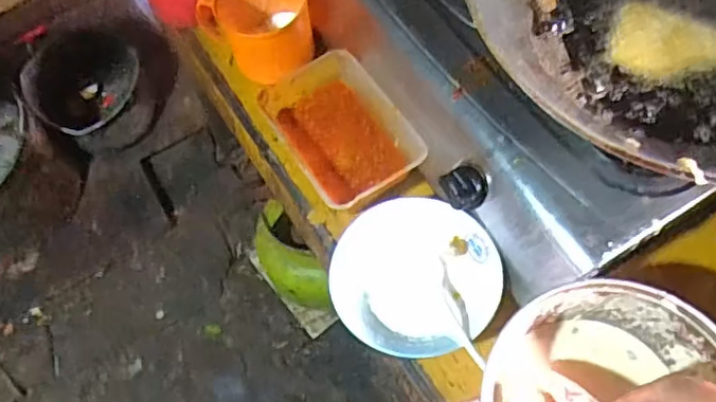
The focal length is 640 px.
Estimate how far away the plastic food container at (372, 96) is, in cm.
69.7
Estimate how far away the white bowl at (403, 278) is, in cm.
62.8
